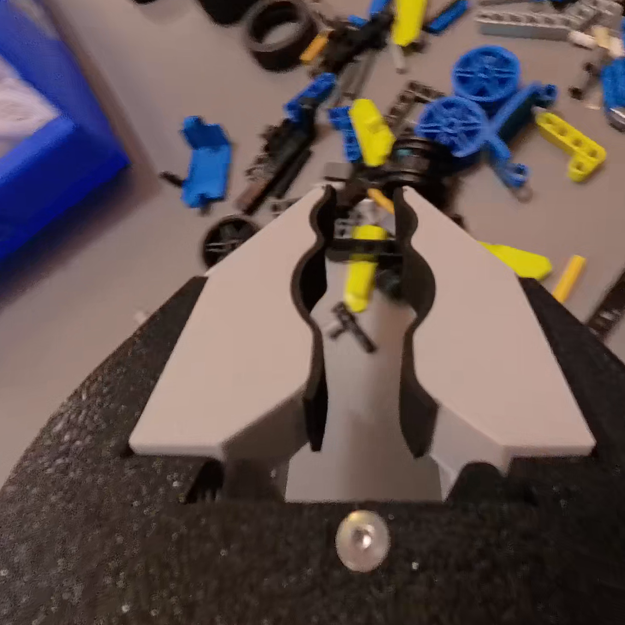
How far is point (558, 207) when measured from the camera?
16.9 centimetres

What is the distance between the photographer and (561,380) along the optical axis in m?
0.072

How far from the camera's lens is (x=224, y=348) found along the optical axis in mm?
84

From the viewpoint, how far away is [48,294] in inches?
10.20

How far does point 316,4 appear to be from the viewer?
22.4cm

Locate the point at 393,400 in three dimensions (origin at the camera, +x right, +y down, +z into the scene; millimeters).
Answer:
(35, 33, 182)

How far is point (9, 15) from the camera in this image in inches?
8.54

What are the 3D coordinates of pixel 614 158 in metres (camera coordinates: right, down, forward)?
(0.129, -0.066, 0.163)

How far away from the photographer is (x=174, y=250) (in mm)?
236

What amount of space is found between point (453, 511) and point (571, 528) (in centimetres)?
1.4

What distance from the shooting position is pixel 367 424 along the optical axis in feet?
0.606

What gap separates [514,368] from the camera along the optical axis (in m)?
0.074

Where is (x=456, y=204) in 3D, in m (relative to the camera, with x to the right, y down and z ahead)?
(0.066, -0.049, 0.186)
